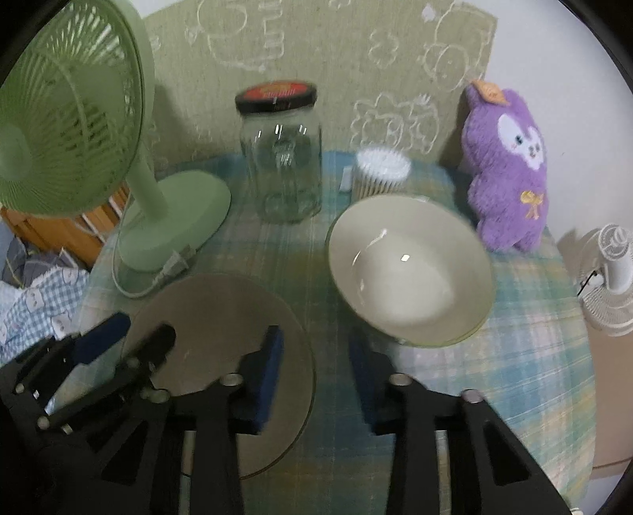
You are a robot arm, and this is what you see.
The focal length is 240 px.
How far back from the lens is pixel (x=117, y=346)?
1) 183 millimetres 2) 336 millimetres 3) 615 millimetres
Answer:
1)
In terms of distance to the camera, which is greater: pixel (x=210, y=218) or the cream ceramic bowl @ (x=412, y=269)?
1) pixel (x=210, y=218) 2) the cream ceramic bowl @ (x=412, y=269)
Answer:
1)
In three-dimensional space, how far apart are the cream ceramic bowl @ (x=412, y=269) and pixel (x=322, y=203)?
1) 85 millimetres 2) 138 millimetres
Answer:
2)
